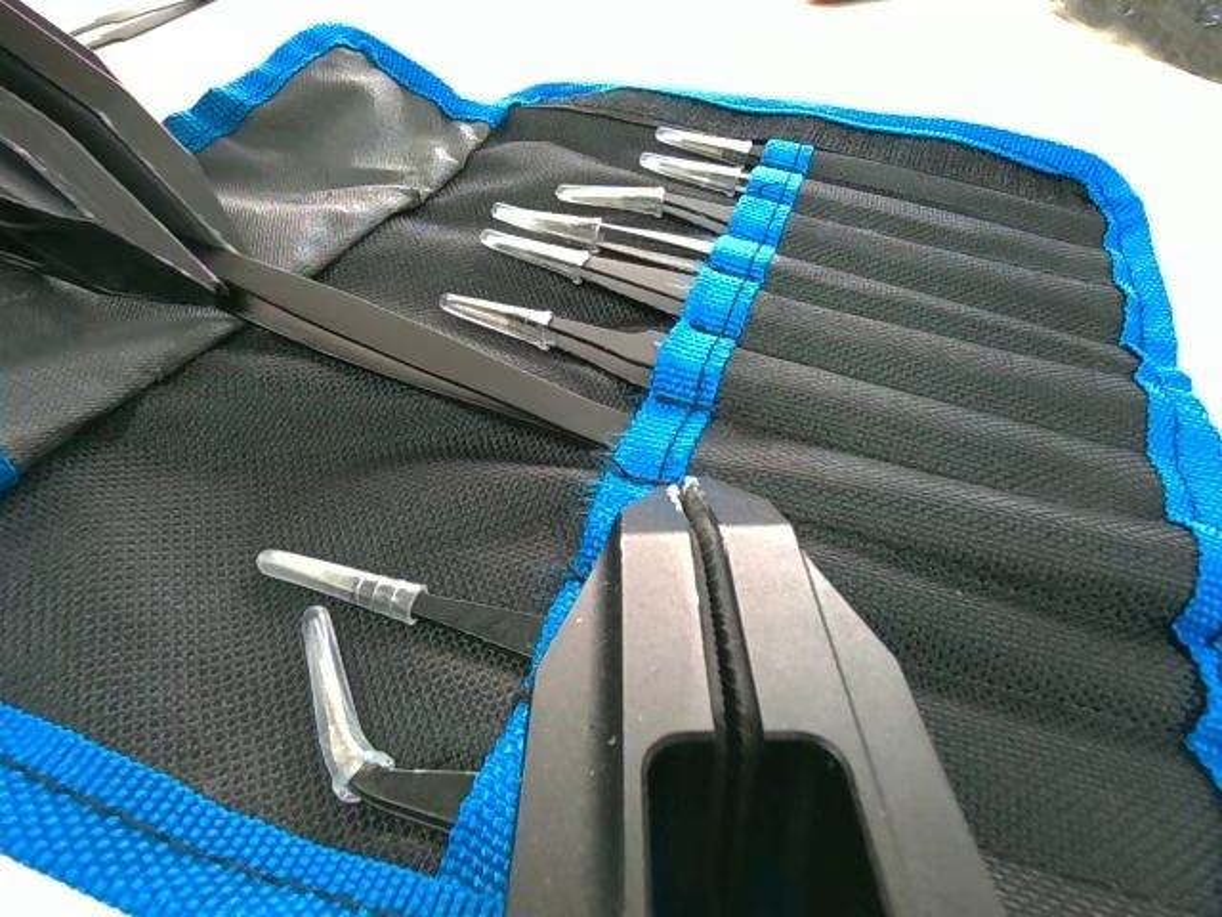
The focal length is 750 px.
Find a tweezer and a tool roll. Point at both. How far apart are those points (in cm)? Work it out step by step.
Tweezer: pixel (625, 354), depth: about 14.4 cm
Tool roll: pixel (892, 358), depth: about 14.6 cm
Difference in the image plane: about 5.2 cm
Depth difference = 14.6 - 14.4 = 0.2 cm
Straight-line distance = sqrt(difference in the image plane^2 + depth difference^2) = sqrt(5.2^2 + 0.2^2) = 5.2 cm
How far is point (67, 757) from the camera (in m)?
0.09
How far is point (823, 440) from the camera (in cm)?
13.1
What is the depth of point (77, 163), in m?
0.12
